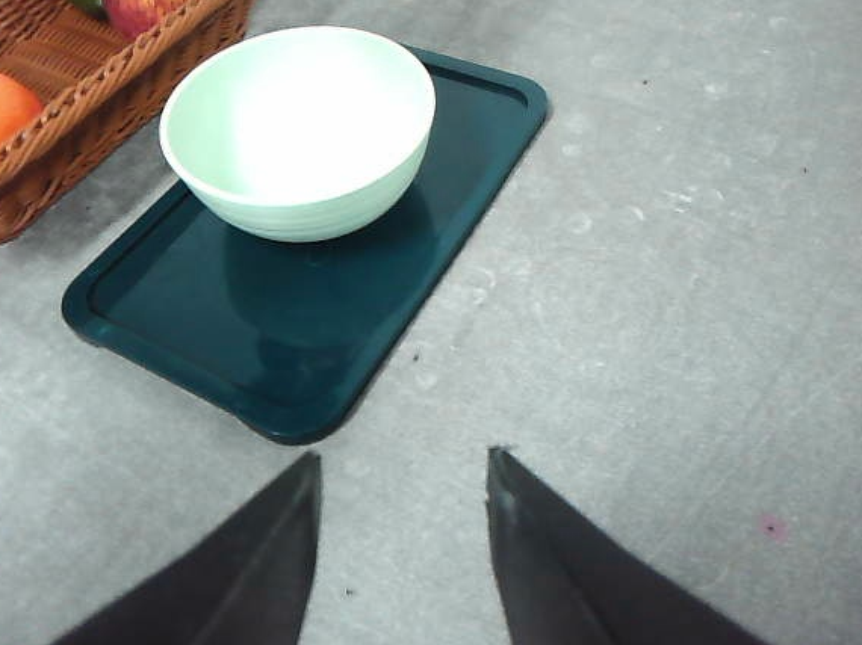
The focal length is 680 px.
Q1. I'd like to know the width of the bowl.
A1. 127 mm.

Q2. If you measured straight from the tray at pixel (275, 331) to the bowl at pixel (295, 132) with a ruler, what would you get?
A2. 124 mm.

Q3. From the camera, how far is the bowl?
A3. 385 mm.

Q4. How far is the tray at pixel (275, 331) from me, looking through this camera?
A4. 329 mm.

